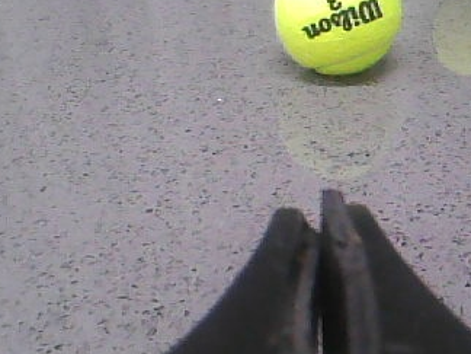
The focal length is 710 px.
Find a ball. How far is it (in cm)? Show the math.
Location: (336, 3)
Opposite edges: (275, 10), (400, 10)
Span in the image = 400 - 275 = 125 px
True span ~ 6.6 cm
Distance from the camera = focal length * true span / span in the image = 710 * 6.6 / 125 = 37.5 cm
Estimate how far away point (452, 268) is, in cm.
24.0
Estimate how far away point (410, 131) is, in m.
0.33
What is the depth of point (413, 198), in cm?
27.9
